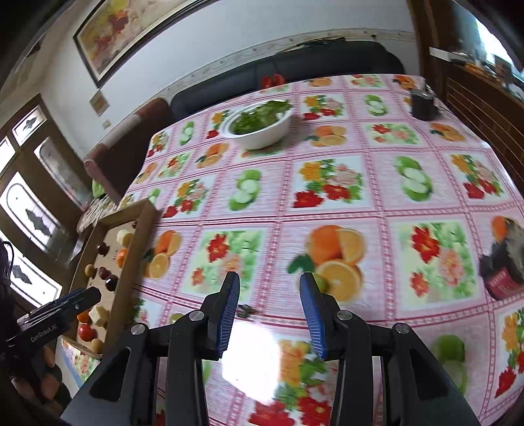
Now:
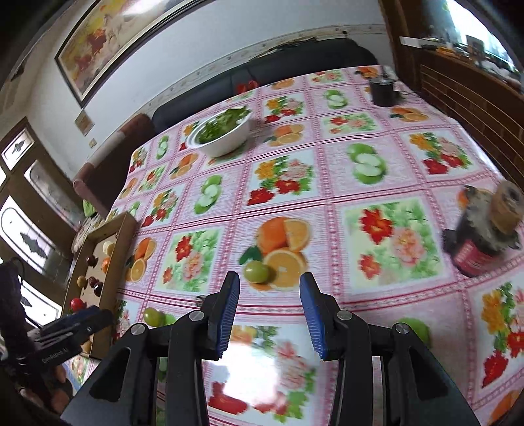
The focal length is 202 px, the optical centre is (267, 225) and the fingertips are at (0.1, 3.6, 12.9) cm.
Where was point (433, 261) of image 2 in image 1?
[470, 283]
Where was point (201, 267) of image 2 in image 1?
[242, 271]
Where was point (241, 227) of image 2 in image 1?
[287, 231]
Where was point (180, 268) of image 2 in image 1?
[214, 270]
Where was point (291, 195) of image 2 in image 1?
[342, 203]
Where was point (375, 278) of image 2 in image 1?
[424, 296]
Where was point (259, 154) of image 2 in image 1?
[302, 153]
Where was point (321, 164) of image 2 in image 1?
[370, 174]
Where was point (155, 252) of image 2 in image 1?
[181, 248]
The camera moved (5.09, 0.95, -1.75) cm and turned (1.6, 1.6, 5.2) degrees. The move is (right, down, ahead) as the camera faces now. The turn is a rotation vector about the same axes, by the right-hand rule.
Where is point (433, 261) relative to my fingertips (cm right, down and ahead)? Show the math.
Match in image 1: (470, 283)
Lens distortion: too large to triangulate
Depth by eye ≈ 13.8 cm
Right of the camera ≈ 15.3 cm
Down from the camera ≈ 3.3 cm
From the fingertips = (right, down, depth) - fingertips = (15.3, 3.3, 13.8) - (0.1, 3.6, 12.9) = (15.2, -0.3, 0.9) cm
Is that point where the fingertips would close? no
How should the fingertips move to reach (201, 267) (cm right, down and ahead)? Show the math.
Match in image 1: (242, 271)
Lens distortion: small
Without the rotation = (242, 271) rotated by (-1.6, -1.6, -5.2) degrees = (241, 280)
Shift in x = 241 - 201 = 40 px
Pixels from centre = 241 - 267 = -26 px
Depth = (focal length * move right - pixels from centre * move ahead) / shift = (202 * 5.09 - (-26) * (-1.75)) / 40 = (1028.18 - 45.5) / 40 = 982.68 / 40 = 24.6 cm
Right of the camera ≈ -8.4 cm
Down from the camera ≈ 5.3 cm
From the fingertips = (right, down, depth) - fingertips = (-8.4, 5.3, 24.6) - (0.1, 3.6, 12.9) = (-8.5, 1.7, 11.7) cm
Is that point where the fingertips would close? no
